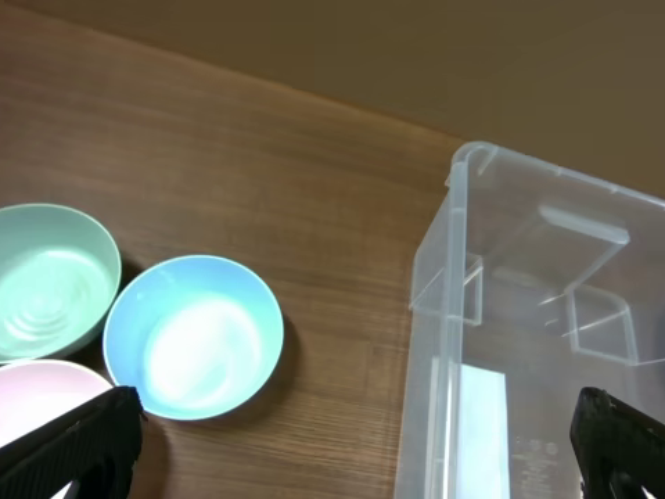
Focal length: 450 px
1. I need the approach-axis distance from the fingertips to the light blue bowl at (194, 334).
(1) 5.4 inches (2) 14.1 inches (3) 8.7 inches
(3)
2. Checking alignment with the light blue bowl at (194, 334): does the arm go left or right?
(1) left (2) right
(1)
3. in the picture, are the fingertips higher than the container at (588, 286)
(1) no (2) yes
(1)
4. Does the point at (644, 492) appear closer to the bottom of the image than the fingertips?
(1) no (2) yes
(2)
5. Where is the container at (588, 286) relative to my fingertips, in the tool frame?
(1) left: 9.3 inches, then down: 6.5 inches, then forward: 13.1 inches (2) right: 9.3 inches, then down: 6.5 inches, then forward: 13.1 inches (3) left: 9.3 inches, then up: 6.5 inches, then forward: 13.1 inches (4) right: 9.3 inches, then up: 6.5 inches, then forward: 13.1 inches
(2)
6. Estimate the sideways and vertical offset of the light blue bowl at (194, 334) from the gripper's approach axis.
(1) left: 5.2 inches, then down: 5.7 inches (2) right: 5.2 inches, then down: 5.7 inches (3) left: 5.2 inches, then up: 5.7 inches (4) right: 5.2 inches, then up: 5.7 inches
(1)
